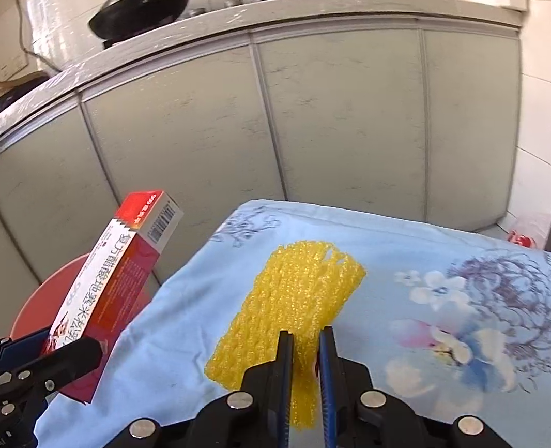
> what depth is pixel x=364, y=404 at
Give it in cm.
6.6
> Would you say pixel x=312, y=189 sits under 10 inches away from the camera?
No.
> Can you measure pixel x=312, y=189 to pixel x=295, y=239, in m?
0.454
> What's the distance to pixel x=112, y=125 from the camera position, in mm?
616
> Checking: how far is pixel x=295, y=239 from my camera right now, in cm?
34.1
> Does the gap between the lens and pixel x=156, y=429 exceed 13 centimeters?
No.
